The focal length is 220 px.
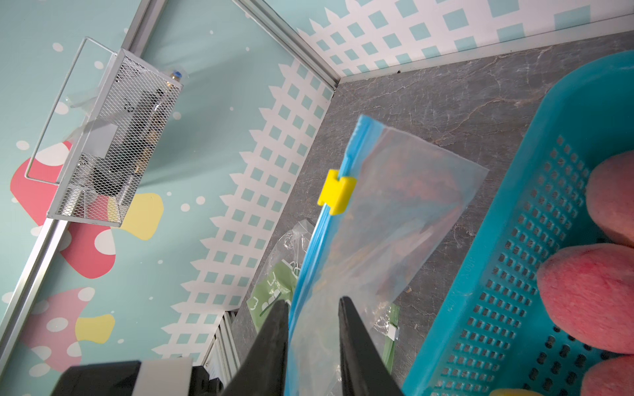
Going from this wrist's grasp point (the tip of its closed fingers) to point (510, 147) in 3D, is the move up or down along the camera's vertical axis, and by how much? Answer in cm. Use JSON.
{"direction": "up", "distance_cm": 10.0}

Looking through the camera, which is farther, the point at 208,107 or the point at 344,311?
the point at 208,107

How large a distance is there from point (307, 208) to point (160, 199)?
34.6cm

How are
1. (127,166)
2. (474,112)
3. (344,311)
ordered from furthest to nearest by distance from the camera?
(127,166)
(474,112)
(344,311)

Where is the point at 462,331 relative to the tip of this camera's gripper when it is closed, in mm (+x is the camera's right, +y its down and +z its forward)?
(121, 54, 83)

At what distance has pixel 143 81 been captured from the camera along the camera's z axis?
0.342m

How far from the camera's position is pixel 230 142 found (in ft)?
1.876

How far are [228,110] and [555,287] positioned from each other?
0.605 meters

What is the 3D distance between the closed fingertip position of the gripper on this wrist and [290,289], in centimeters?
41.8

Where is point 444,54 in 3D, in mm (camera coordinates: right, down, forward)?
(244, -234, 406)

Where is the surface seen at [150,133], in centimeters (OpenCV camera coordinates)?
(-26.6, -8.9, 36.4)

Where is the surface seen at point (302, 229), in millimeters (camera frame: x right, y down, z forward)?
(-23, 83, 522)

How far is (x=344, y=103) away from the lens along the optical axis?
56.5cm

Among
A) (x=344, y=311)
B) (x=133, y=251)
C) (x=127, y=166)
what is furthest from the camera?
(x=133, y=251)

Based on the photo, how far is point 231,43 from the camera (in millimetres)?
523

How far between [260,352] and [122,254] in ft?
1.995

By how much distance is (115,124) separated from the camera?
332 mm

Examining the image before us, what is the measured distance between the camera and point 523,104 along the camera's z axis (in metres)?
0.274

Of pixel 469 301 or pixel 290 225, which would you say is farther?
pixel 290 225

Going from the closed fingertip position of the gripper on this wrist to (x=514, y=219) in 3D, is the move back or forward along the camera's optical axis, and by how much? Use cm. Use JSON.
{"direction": "forward", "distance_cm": 7.5}

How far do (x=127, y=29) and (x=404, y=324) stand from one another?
67.1 centimetres

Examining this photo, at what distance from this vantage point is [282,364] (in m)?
0.076

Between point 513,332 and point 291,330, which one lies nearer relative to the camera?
point 291,330

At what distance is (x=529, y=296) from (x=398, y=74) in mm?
403

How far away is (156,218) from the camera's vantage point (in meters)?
0.523

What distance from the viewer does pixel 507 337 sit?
0.654 feet

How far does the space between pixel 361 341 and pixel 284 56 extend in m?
0.652
